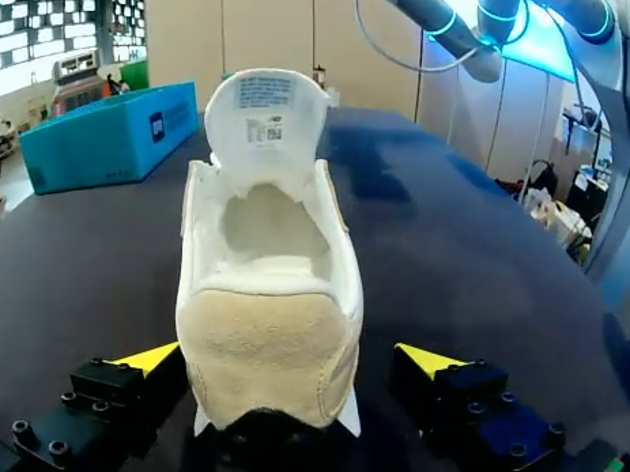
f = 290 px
Prompt: Along the viewing direction, how far away is pixel x=219, y=75?
Response: Approximately 82.4 inches.

Prompt: Pixel x=114, y=74 and pixel x=483, y=242: distance?
Response: Approximately 157.1 inches.

Prompt: Tell me which of pixel x=177, y=457 and pixel x=377, y=406 sits nearer to the lens.
Response: Pixel x=177, y=457.

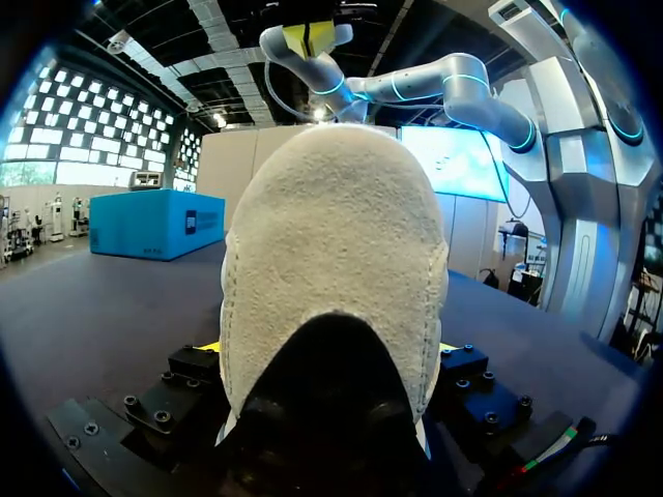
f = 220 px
Prompt: Along the viewing direction, how far away is pixel x=208, y=162?
Response: Approximately 89.3 inches.

Prompt: Pixel x=208, y=162 and pixel x=510, y=280: distance?
Response: Approximately 153.3 inches.

Prompt: Tell me which of pixel x=510, y=280 and pixel x=410, y=354 sits nearer to the lens.
Response: Pixel x=410, y=354.

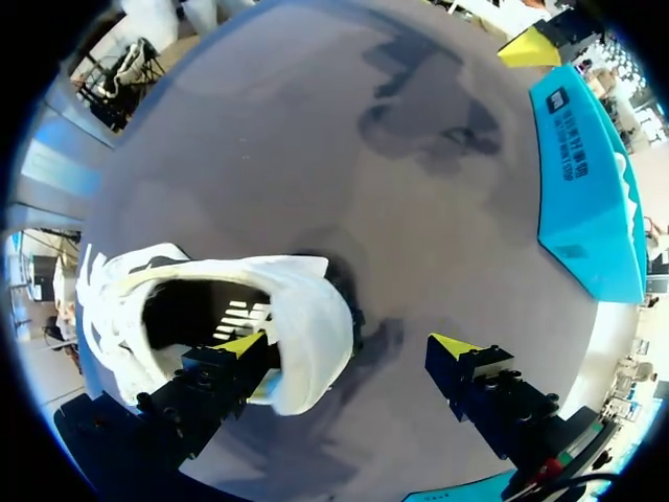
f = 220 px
Prompt: Along the viewing direction, how far away is pixel x=237, y=328?
Response: Approximately 5.1 inches.

Prompt: Pixel x=524, y=267 and pixel x=309, y=250: distance?
Response: Approximately 9.6 inches.

